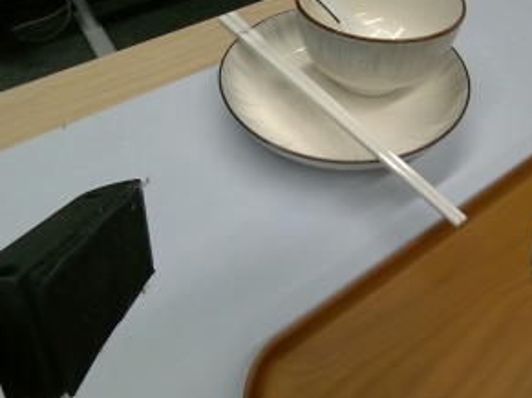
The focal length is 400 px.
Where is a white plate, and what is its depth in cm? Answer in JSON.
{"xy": [410, 117], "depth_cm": 29.5}
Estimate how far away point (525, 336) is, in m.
0.204
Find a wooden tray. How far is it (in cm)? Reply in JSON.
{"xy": [446, 333], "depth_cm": 20.5}
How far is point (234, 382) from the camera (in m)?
0.193
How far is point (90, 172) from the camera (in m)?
0.269
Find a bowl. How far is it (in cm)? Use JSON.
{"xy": [410, 4], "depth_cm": 30.1}
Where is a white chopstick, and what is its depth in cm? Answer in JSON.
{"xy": [251, 39], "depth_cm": 30.4}
